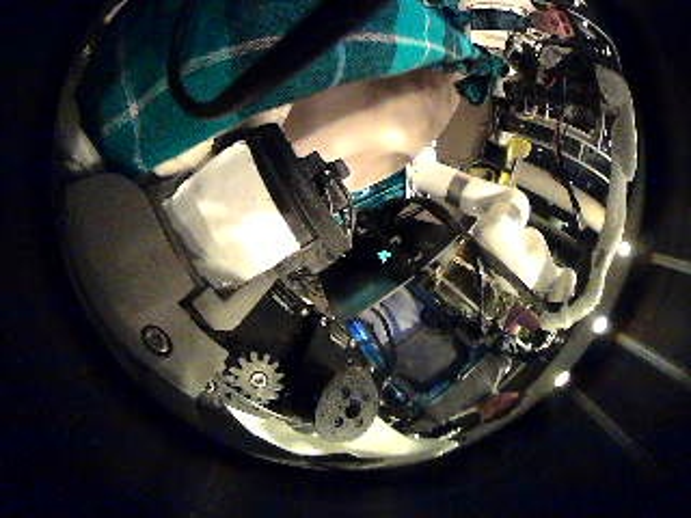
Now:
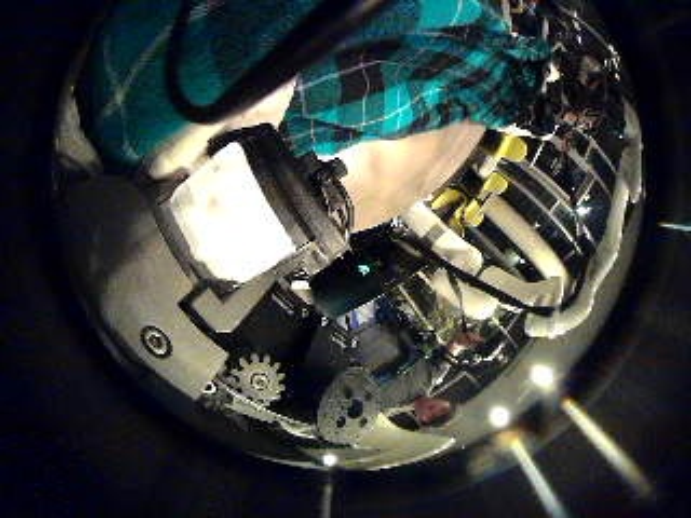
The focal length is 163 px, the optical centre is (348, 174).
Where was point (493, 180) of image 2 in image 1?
[514, 145]
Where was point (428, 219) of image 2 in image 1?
[445, 172]
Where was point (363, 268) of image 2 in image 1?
[383, 254]
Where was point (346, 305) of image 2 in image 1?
[364, 301]
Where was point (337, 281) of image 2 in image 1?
[352, 275]
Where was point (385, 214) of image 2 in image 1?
[380, 167]
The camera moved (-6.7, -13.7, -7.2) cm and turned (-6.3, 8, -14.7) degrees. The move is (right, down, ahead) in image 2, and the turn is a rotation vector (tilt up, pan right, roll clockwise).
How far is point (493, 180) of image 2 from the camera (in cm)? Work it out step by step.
In image 1: (514, 145)
Lens distortion: too large to triangulate
Depth ≈ 250.8 cm
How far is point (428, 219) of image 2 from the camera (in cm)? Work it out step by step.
In image 1: (445, 172)
Lens distortion: too large to triangulate
Depth ≈ 49.1 cm
